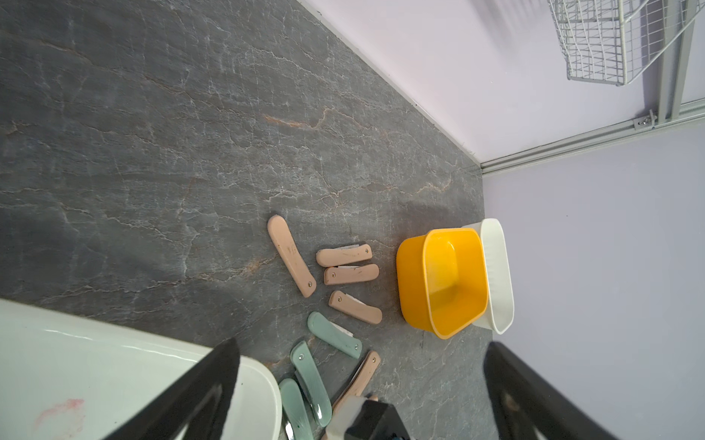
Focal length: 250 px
Identify the one closer to the camera: the surface at (395, 278) or the surface at (485, 239).
the surface at (395, 278)
how far away is the surface at (421, 306) from the camera in this shot
about 0.389 m
Which has the larger distance to the camera, the surface at (264, 29) or the surface at (458, 192)?
the surface at (458, 192)
Which is closer: the surface at (125, 180), the surface at (653, 391)?
the surface at (125, 180)
